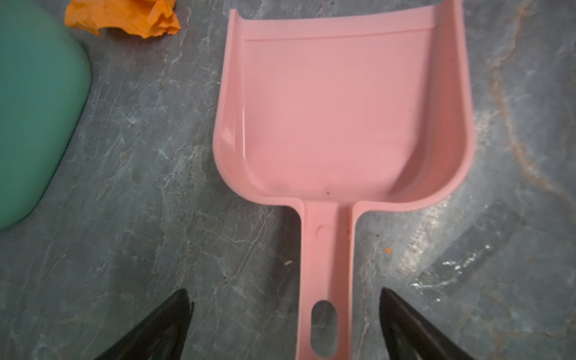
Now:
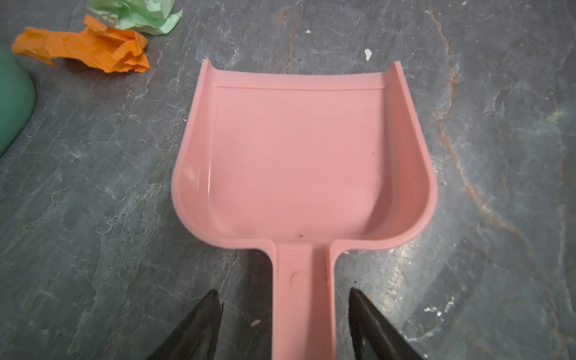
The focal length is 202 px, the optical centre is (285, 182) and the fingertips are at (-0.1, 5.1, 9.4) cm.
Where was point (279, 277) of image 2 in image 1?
[306, 231]
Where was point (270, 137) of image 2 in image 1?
[300, 97]
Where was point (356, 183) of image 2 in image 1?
[388, 142]
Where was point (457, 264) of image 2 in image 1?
[486, 224]
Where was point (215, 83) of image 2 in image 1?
[243, 37]
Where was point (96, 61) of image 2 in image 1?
[134, 27]
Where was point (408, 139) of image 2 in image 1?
[449, 95]
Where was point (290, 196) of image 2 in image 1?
[319, 157]
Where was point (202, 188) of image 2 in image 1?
[237, 148]
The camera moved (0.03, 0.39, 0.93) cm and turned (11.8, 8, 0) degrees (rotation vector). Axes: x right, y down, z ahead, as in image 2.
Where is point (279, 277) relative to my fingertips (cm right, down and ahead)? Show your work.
Match in image 1: (306, 231)
Lens distortion: small
Corrected for the turn = (306, 231) rotated by (-11.8, -8, 0) degrees = (278, 278)
Disparity in x = 278 − 279 = -1 px, too small to triangulate
Estimated depth ≈ 8.6 cm
Right of the camera ≈ -0.3 cm
Down from the camera ≈ 3.8 cm
Offset = (right, down, depth) − fingertips = (-0.3, 3.8, 8.6) − (-0.1, 5.1, 9.4) = (-0.2, -1.3, -0.8) cm
If I closed now, would that point be between the fingertips? maybe
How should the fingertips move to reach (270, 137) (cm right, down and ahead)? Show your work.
Match in image 1: (300, 97)
Lens distortion: small
Corrected for the turn = (300, 97) rotated by (-11.8, -8, 0) degrees = (272, 143)
Disparity in y = 143 − 137 = 6 px, too small to triangulate
Estimated depth ≈ 14.2 cm
Right of the camera ≈ -1.1 cm
Down from the camera ≈ -3.0 cm
Offset = (right, down, depth) − fingertips = (-1.1, -3.0, 14.2) − (-0.1, 5.1, 9.4) = (-1.0, -8.1, 4.8) cm
If I closed now, would that point be between the fingertips? no
